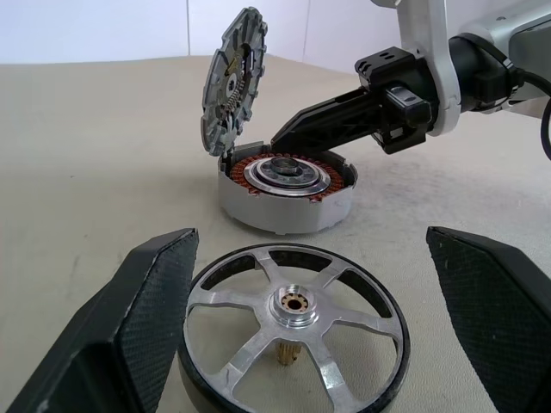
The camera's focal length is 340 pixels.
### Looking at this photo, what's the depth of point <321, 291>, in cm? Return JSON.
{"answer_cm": 13.4}

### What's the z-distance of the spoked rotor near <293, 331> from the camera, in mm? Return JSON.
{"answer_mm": 116}

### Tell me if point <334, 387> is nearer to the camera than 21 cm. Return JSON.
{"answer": true}

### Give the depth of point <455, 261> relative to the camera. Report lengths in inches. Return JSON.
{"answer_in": 3.5}

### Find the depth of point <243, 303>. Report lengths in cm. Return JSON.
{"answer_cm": 12.4}

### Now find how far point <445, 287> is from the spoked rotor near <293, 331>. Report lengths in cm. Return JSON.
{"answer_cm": 5.1}

